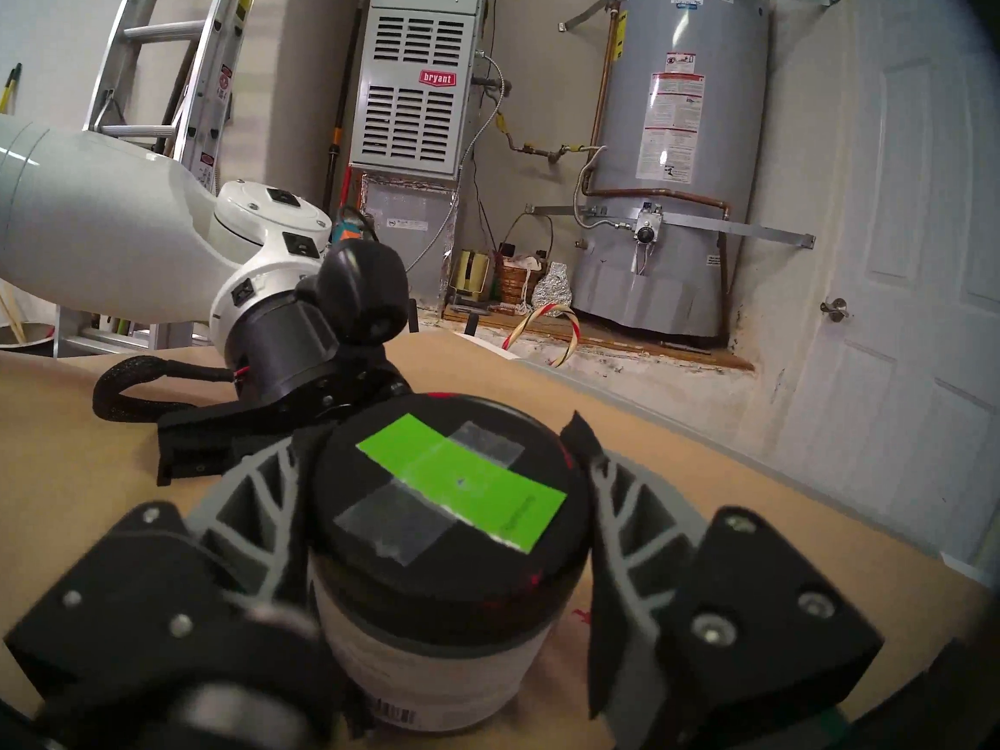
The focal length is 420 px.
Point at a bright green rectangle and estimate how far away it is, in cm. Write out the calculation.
Pixel: (461, 487)
Edge pixels: (371, 436), (547, 525)
Size in the image = sqrt((547 - 371)**2 + (525 - 436)**2) = 197 px
Physical size ~ 4.7 cm
Depth = focal length * physical size / size in the image = 420 * 4.7 / 197 = 10.0 cm
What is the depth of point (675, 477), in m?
0.270
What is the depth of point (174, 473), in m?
0.195
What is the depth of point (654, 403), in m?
1.405
